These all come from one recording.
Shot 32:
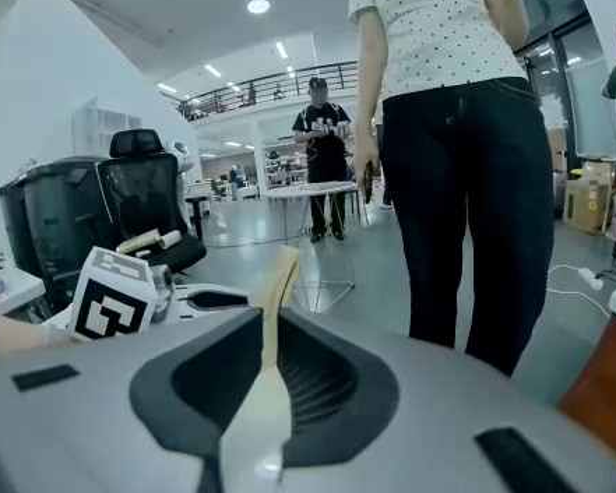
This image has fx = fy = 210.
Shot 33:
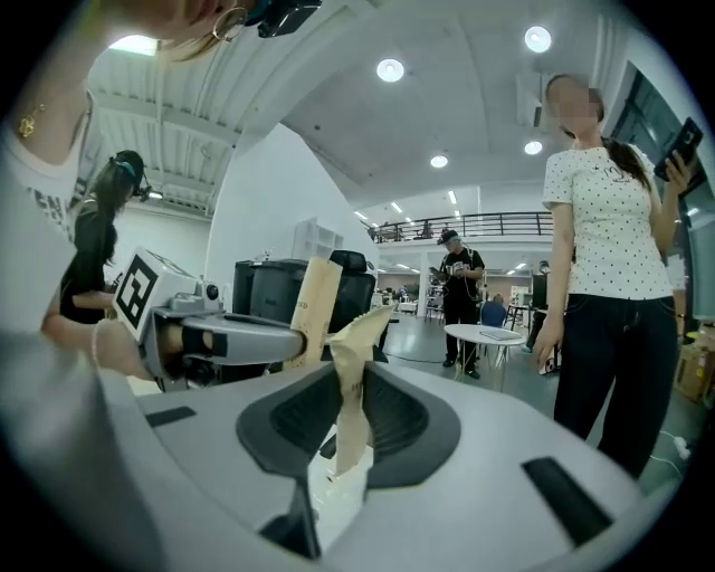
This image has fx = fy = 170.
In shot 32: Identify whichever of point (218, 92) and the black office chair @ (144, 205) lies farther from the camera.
Point (218, 92).
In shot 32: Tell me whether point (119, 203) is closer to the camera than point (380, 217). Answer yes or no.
Yes.
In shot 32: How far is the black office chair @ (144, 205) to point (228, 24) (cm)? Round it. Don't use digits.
Six hundred four centimetres.
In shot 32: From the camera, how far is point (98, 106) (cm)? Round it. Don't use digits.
One hundred twenty-six centimetres.
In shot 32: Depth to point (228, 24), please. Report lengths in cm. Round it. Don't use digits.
Three hundred thirty-three centimetres.
